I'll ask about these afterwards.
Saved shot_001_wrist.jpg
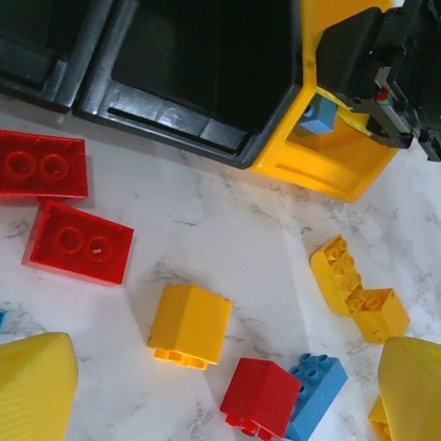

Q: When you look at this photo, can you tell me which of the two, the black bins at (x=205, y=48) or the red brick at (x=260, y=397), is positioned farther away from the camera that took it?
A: the black bins
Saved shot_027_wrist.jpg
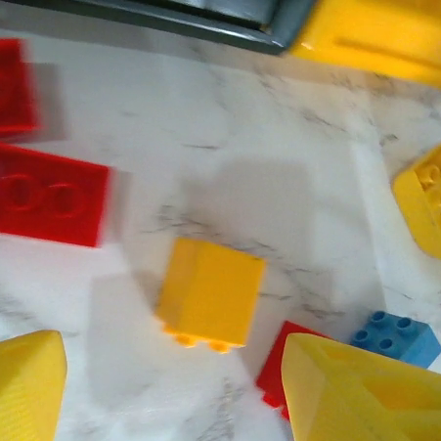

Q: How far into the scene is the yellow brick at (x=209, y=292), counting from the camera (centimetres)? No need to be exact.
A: 15 centimetres
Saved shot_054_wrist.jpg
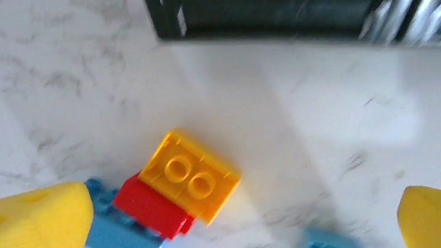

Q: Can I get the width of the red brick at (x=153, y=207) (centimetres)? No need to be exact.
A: 2 centimetres
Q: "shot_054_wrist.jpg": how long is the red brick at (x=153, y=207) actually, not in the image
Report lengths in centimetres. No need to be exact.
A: 4 centimetres
